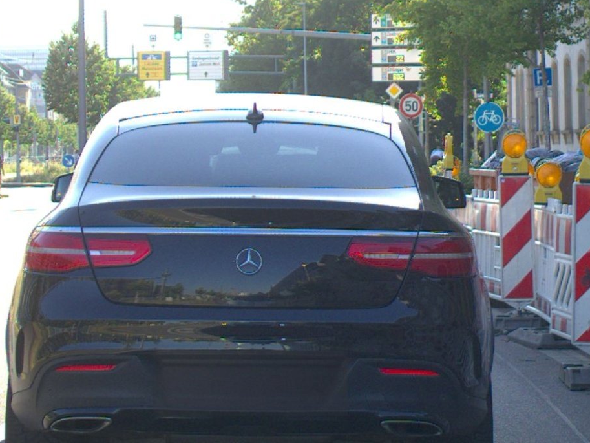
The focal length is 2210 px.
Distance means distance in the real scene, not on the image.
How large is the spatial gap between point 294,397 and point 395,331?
0.46 m

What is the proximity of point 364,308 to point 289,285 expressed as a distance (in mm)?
327

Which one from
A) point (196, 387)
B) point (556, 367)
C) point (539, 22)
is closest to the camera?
point (196, 387)

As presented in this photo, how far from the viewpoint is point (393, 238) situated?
27.4ft

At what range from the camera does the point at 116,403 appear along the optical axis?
27.3 ft

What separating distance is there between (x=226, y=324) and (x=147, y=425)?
0.48 meters

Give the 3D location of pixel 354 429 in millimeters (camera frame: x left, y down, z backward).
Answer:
(-221, 769, -8271)

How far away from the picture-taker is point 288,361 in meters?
8.16

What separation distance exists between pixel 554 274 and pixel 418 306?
1012 cm

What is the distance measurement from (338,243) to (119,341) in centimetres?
90

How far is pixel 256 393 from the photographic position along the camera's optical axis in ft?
27.1

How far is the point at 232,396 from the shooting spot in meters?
8.40

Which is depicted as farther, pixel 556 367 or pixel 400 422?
pixel 556 367

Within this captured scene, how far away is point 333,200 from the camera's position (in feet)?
27.8

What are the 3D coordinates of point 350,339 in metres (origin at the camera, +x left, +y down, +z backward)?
(-0.21, 0.43, -8.27)

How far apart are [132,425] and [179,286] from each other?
0.55m

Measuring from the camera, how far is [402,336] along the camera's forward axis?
8313 millimetres

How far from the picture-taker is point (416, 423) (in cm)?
832

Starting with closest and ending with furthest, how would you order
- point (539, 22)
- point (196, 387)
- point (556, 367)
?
point (196, 387)
point (556, 367)
point (539, 22)

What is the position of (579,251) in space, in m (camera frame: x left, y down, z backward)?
(-2.13, 0.23, -16.52)

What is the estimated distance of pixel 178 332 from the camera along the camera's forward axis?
27.2ft

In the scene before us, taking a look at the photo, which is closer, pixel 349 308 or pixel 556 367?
pixel 349 308

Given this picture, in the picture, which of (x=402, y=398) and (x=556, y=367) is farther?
(x=556, y=367)
